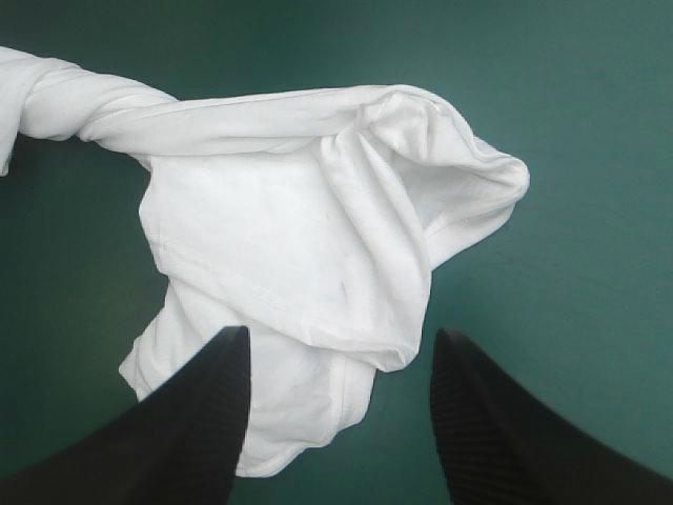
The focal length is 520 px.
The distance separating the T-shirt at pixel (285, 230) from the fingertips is 8.0 inches.
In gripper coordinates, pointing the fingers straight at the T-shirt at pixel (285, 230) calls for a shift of 1.3 inches left and 1.6 inches down.
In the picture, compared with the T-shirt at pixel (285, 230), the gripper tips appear lower.
